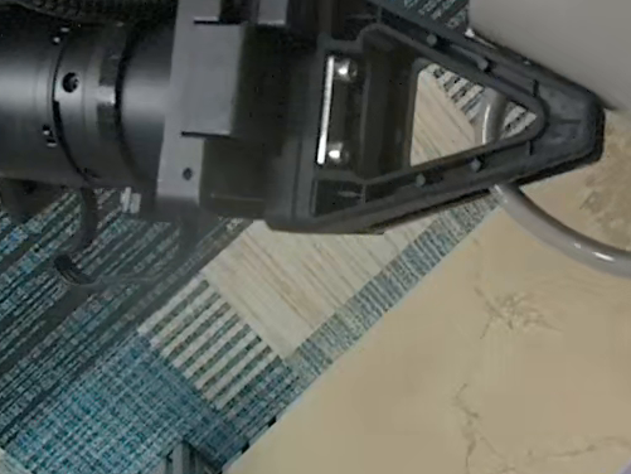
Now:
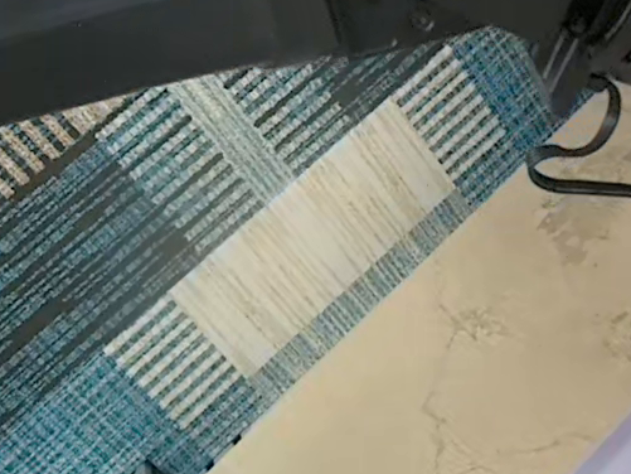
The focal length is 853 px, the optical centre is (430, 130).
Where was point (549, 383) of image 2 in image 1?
[587, 380]
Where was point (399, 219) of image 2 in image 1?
hidden
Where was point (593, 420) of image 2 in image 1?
out of view
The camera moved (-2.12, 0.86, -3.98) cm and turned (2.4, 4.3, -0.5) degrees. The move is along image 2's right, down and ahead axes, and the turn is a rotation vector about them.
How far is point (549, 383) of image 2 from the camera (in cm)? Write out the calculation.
In image 1: (587, 380)
Lens distortion: small, but non-square pixels can throw off triangulation
Depth by eye ≈ 52.5 cm
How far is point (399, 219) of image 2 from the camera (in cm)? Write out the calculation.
In image 1: hidden, so can't triangulate
Depth by eye ≈ 79.9 cm
